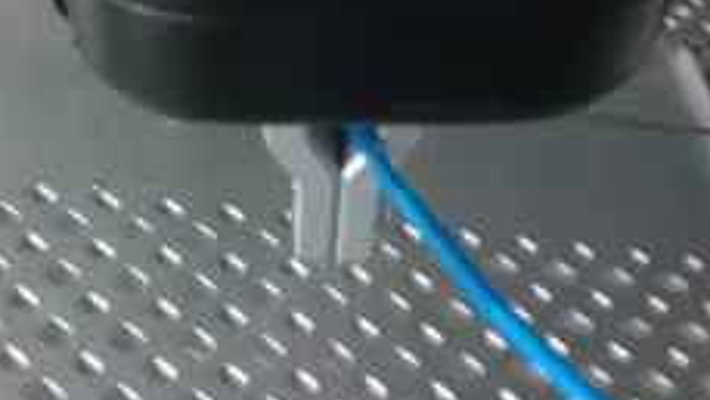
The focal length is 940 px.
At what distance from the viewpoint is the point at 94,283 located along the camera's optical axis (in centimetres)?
27.0

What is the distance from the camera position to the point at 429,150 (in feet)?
1.130

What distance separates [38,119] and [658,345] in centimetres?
21.4

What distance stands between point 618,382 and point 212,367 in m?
0.123

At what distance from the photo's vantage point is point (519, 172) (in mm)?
349

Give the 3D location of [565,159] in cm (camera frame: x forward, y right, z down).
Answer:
(35.9, 7.8, -1.5)

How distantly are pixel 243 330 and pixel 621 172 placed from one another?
0.166 metres

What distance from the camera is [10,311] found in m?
0.256

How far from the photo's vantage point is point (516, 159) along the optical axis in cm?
35.3

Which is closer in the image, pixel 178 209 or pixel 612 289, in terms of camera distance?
pixel 178 209

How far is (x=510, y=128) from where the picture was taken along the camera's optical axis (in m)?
0.364

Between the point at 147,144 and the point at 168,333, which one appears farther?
the point at 147,144

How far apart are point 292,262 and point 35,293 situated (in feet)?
0.258

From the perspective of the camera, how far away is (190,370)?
25.9cm

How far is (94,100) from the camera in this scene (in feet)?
1.049

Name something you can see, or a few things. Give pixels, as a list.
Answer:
- blue cable (531, 358)

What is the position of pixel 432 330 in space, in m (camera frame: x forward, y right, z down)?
(0.290, 0.023, 0.040)

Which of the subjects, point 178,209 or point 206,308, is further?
point 178,209
